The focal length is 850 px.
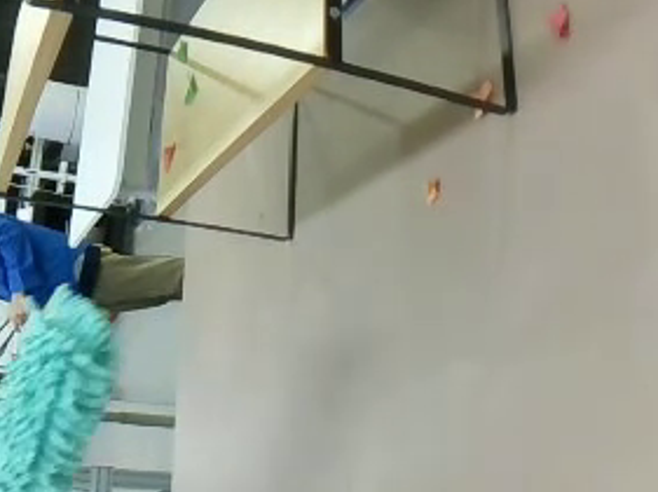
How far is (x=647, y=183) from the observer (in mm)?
474

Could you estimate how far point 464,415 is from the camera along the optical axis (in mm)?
600

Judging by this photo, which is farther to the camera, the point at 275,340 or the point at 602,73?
the point at 275,340

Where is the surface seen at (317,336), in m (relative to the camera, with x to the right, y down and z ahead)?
(-0.011, 0.089, 0.842)

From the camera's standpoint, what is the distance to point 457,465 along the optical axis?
598 millimetres

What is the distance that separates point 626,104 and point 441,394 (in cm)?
25.7

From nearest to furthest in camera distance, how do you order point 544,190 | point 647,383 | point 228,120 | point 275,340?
point 647,383, point 544,190, point 228,120, point 275,340

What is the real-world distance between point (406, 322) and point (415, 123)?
0.170 metres

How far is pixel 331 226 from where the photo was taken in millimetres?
848

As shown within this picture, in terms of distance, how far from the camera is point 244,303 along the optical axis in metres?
1.040

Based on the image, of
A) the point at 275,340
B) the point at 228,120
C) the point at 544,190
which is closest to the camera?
the point at 544,190

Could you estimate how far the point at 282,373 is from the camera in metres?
0.899

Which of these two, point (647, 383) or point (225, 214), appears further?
point (225, 214)

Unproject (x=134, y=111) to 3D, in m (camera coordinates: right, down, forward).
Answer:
(-0.437, -0.311, 1.895)

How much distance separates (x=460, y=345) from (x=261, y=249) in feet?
1.424

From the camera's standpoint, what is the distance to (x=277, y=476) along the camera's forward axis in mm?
877

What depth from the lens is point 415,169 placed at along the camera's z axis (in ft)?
2.352

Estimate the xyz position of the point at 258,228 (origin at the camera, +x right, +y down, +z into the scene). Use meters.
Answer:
(-0.084, -0.022, 1.032)

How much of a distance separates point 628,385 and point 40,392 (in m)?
0.458

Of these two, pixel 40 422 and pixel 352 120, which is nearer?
pixel 40 422

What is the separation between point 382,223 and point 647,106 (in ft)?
1.026

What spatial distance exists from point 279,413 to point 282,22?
1.422 feet

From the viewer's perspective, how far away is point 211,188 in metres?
1.234
